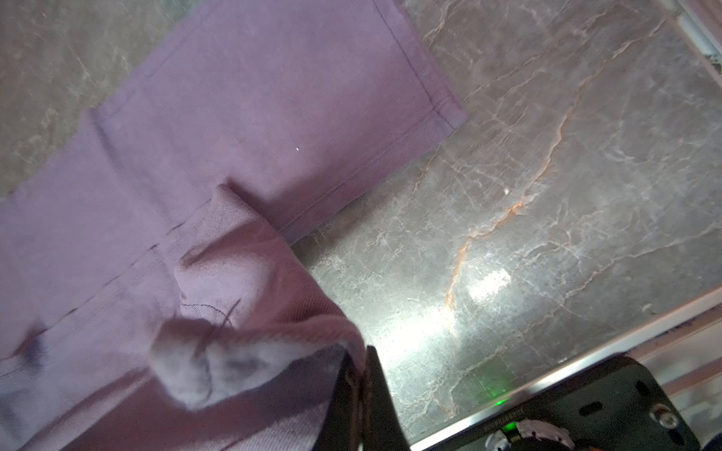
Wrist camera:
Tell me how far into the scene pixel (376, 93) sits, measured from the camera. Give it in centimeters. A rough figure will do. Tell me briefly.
From the viewpoint of this photo, pixel (376, 93) is 21cm away.
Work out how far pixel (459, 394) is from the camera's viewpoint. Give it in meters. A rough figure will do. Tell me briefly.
The depth of pixel (459, 394) is 0.21m.
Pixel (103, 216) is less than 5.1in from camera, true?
No.
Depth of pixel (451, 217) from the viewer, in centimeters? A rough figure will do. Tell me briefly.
The estimated depth of pixel (451, 217) from the camera is 20cm.
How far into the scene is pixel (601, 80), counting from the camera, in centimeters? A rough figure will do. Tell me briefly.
The depth of pixel (601, 80) is 18cm.
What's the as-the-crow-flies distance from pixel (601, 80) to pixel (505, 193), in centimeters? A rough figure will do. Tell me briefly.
Measured in 3D, the distance from pixel (601, 80) to pixel (505, 193) is 10cm.
